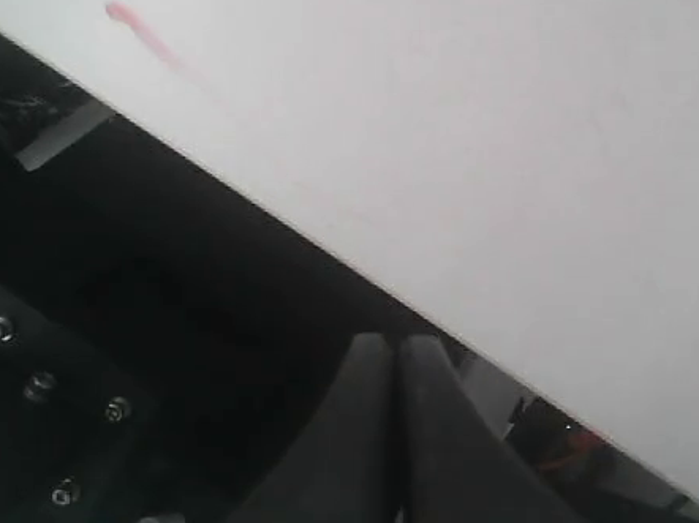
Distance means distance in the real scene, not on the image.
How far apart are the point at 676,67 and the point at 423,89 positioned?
8.1 cm

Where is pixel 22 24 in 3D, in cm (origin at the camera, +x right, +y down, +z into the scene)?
(-11.7, -8.6, 28.4)

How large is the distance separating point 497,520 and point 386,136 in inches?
7.93

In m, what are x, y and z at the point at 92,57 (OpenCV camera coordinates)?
(-0.091, -0.073, 0.281)

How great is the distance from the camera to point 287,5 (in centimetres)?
26.4

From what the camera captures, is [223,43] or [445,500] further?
[223,43]

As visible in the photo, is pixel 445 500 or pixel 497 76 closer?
pixel 445 500

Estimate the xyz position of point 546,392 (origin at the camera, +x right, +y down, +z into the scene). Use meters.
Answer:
(0.068, 0.045, 0.268)

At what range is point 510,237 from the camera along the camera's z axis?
10.28 inches

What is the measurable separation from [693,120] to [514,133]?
2.21 inches

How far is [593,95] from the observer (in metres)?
0.25

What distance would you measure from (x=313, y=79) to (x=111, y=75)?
7.4 cm

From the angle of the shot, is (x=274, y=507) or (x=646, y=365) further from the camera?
(x=646, y=365)

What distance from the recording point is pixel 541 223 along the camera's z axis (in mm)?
258

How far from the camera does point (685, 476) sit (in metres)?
0.26

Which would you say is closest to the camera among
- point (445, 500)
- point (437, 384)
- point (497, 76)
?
point (445, 500)

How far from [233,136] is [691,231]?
0.16m

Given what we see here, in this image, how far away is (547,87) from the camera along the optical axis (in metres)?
0.25

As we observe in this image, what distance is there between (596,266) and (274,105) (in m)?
0.12

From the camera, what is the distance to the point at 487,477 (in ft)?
0.27

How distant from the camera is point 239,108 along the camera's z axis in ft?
0.89

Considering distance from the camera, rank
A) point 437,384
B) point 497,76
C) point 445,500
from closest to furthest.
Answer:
point 445,500
point 437,384
point 497,76

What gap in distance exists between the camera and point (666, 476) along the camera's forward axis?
270 mm
